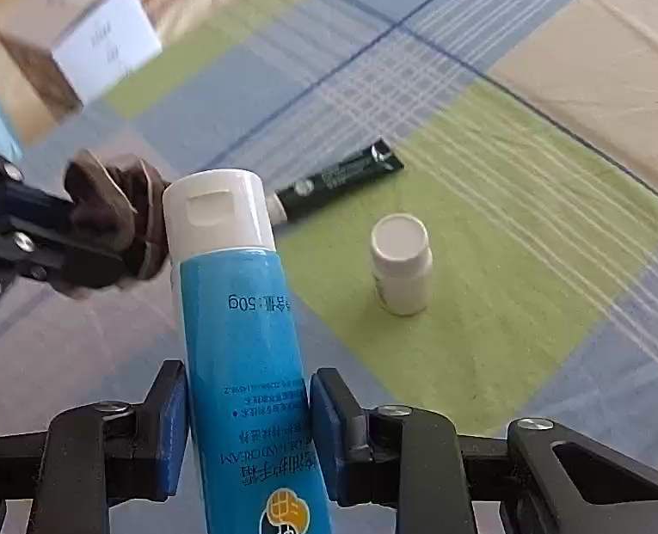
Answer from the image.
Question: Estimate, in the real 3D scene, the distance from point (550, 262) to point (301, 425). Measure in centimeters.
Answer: The 3D distance between point (550, 262) and point (301, 425) comes to 20 cm.

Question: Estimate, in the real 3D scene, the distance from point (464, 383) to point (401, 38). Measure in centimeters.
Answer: The 3D distance between point (464, 383) and point (401, 38) comes to 21 cm.

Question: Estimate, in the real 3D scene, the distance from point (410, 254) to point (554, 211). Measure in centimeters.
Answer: The 3D distance between point (410, 254) and point (554, 211) comes to 9 cm.

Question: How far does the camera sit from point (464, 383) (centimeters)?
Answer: Point (464, 383) sits 27 cm from the camera.

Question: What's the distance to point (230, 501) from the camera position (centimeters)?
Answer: Point (230, 501) sits 11 cm from the camera.

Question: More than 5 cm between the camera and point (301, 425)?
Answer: Yes

